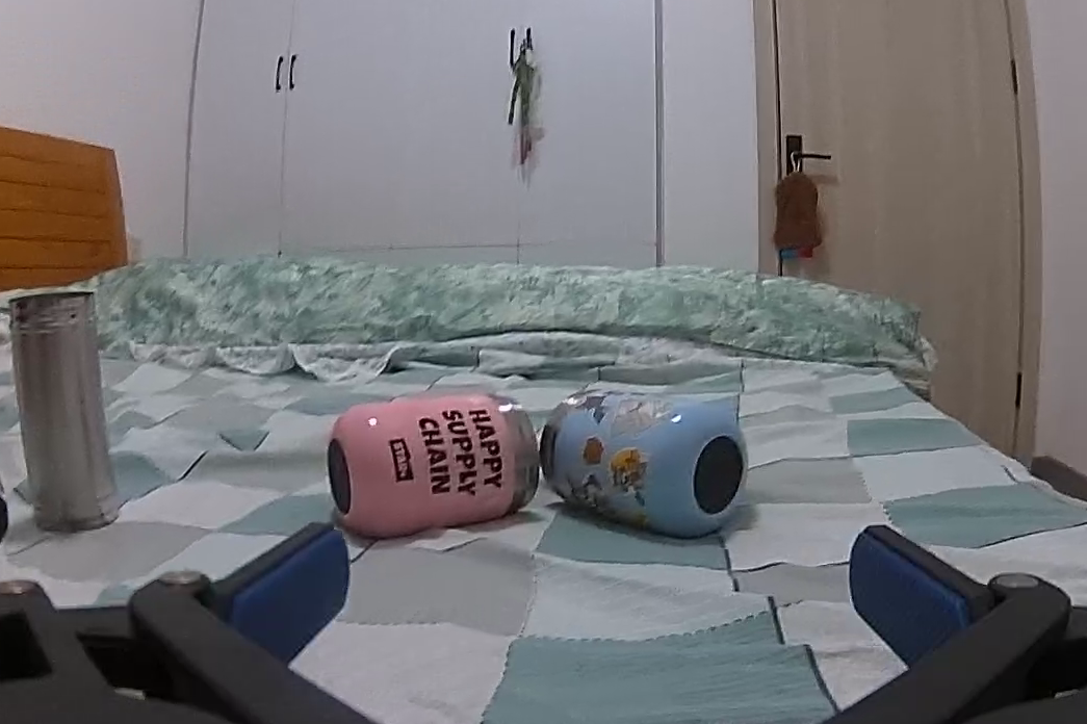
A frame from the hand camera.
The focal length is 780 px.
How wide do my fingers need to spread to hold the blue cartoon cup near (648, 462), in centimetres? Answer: 8.2 cm.
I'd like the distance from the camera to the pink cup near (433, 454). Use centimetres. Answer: 42.2 cm.
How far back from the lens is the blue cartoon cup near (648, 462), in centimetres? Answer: 41.7 cm.
